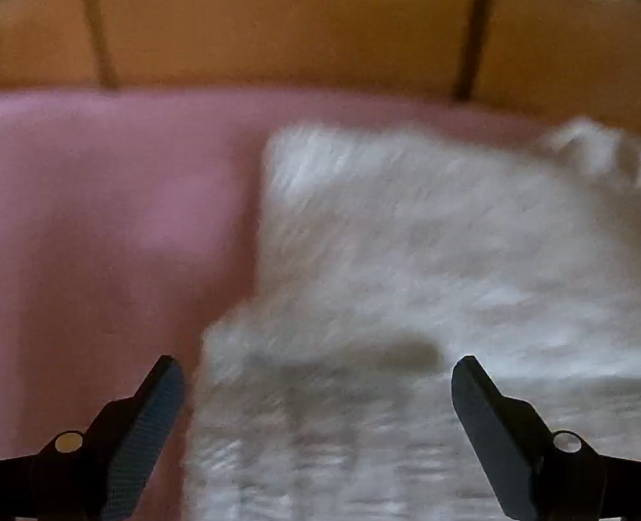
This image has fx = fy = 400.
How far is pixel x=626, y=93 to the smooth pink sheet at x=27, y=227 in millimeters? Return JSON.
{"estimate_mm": 551}
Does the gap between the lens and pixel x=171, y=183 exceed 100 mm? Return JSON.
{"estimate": true}
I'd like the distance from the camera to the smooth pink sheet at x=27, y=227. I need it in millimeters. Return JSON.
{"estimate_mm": 224}
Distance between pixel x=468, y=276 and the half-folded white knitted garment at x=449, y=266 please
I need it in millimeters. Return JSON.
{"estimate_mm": 10}
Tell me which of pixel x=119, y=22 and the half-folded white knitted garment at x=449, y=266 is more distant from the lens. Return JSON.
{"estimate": "pixel x=119, y=22"}
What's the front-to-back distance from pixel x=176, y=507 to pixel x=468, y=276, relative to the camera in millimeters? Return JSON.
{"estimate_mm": 36}
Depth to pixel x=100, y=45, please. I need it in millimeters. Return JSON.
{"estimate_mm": 322}
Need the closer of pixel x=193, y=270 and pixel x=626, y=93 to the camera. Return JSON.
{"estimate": "pixel x=193, y=270"}
